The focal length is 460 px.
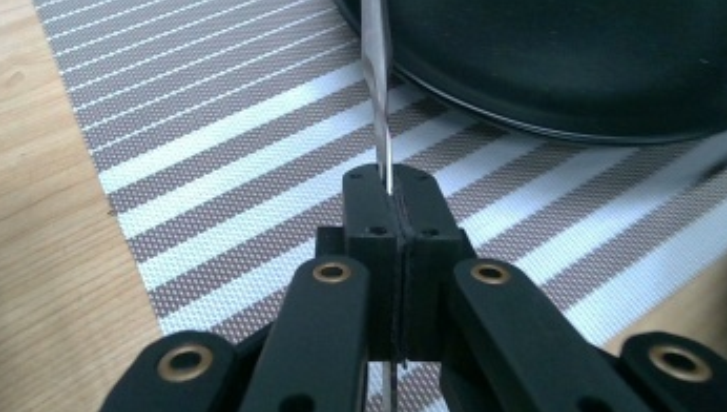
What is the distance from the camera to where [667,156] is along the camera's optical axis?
18.7 cm

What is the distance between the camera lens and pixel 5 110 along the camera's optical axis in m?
0.190

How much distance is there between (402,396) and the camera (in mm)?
136

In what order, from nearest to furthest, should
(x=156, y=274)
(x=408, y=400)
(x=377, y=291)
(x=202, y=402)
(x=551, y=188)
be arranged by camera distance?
(x=202, y=402) → (x=377, y=291) → (x=408, y=400) → (x=156, y=274) → (x=551, y=188)

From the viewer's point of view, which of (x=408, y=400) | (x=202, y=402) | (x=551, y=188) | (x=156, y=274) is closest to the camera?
(x=202, y=402)

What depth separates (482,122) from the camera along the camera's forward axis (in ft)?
0.633

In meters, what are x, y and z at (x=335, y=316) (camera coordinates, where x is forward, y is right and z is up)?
(0.067, -0.004, -0.016)

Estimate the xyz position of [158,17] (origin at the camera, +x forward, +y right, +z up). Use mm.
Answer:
(220, -100, 92)

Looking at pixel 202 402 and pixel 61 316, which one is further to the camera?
pixel 61 316

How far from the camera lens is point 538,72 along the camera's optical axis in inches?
7.72

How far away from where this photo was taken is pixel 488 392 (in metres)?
0.073

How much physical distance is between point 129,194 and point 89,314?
4.7 cm

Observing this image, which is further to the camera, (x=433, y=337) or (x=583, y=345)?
(x=433, y=337)

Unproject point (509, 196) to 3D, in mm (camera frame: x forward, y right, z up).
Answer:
(176, 56, 4)

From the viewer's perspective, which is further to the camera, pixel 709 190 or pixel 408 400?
pixel 709 190

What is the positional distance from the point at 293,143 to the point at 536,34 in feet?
0.400

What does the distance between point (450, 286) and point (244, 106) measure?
0.474ft

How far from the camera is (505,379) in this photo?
59 millimetres

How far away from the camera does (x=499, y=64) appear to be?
7.78 inches

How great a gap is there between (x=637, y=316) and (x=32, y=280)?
208 mm

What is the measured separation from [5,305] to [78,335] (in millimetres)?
30

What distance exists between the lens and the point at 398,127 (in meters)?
0.191

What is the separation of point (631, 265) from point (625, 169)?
4.2 centimetres
